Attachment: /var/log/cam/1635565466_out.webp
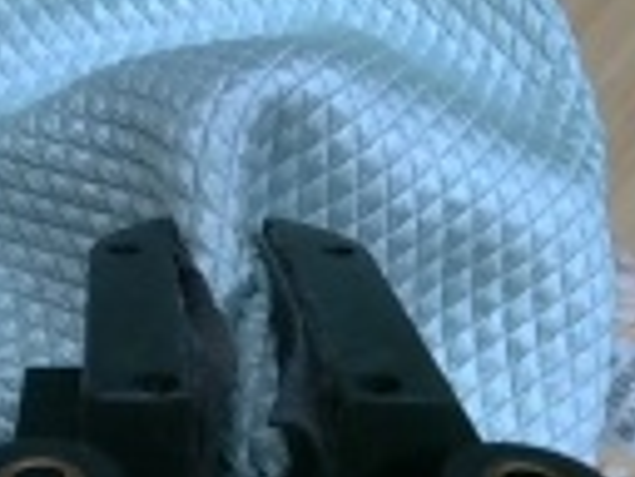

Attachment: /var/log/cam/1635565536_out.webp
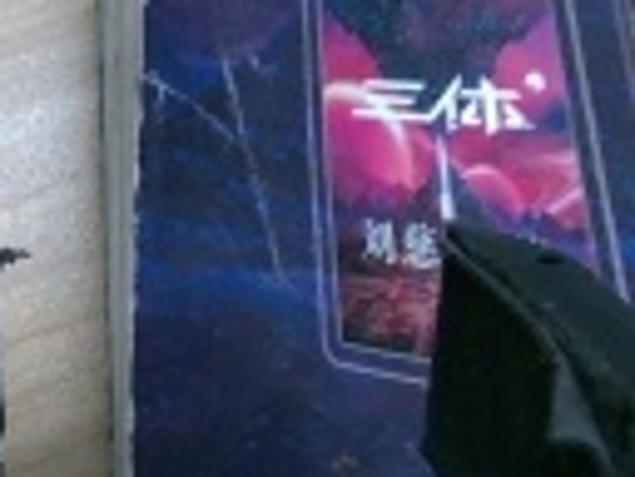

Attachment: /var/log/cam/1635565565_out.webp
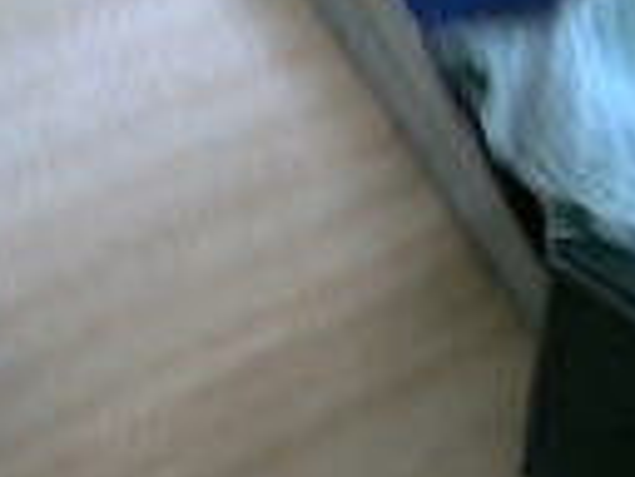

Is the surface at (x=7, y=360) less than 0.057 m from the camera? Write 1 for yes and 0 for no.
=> 0
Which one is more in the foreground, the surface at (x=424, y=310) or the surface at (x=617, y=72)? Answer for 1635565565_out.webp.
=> The surface at (x=617, y=72).
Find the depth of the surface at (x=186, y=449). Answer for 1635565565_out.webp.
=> 0.112 m.
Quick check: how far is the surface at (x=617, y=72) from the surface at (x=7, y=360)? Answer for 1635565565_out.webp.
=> 0.064 m.
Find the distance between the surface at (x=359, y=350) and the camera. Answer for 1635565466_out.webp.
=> 0.085 m.
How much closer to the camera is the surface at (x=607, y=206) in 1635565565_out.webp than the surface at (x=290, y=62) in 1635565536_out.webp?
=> 0.047 m.
